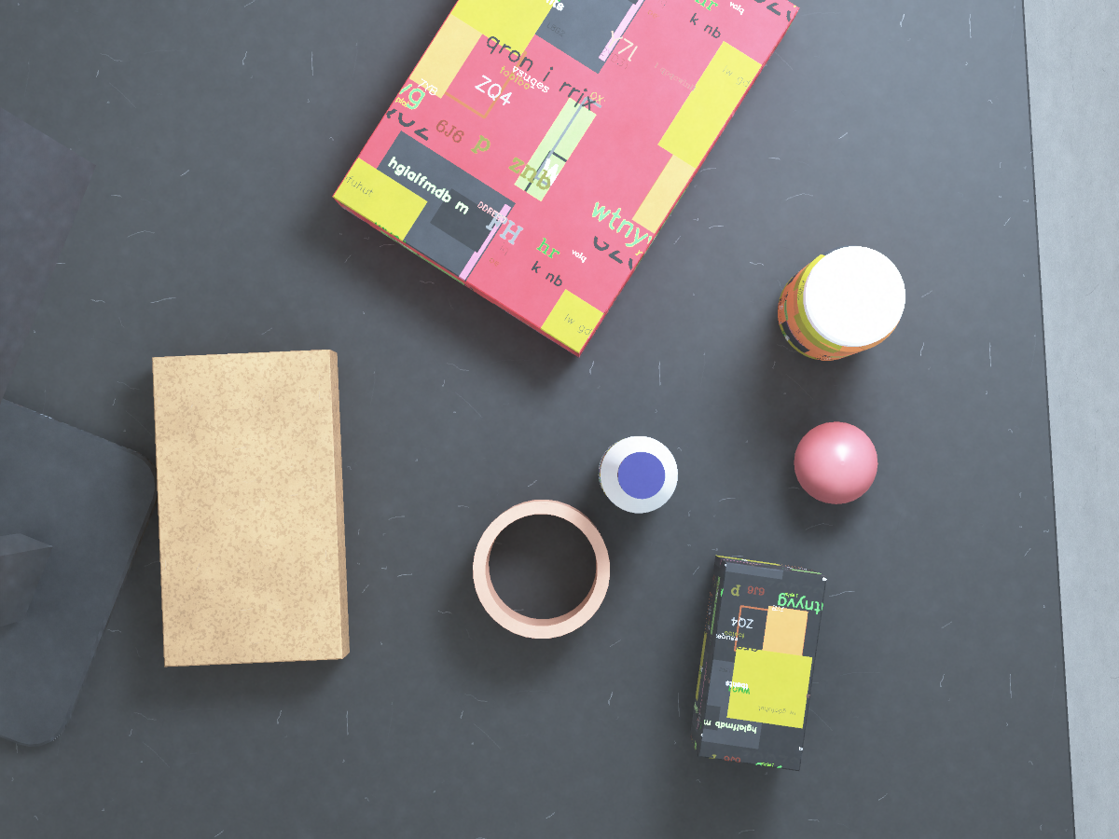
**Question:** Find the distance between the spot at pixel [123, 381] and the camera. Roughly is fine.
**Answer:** 119cm.

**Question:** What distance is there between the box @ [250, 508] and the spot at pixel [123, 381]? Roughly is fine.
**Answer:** The distance is about 14cm.

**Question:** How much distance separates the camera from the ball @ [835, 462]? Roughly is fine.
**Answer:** 113cm, roughly.

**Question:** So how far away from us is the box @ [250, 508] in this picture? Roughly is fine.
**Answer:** I'd estimate 115cm.

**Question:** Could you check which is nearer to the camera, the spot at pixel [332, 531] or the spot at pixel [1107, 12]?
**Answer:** Going with the spot at pixel [332, 531].

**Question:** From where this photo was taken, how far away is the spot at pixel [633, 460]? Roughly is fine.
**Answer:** The spot at pixel [633, 460] sits about 107cm away.

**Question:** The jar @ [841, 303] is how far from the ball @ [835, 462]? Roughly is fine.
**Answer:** Just about 12cm.

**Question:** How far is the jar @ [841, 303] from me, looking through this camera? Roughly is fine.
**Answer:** I'd estimate 106cm.

